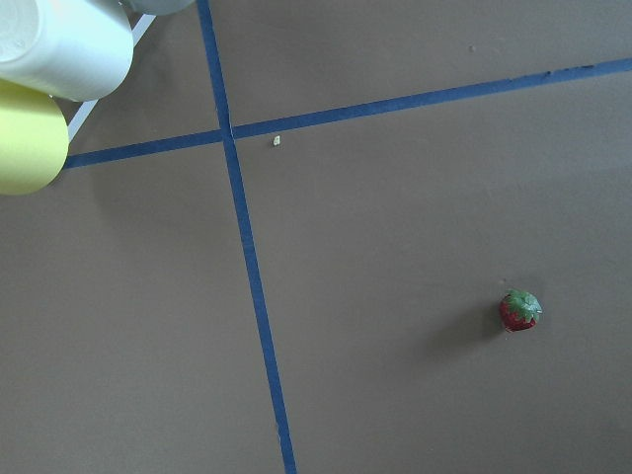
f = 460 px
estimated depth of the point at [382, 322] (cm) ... 39.0
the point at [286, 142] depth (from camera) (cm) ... 37.4
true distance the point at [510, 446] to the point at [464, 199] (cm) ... 22.1
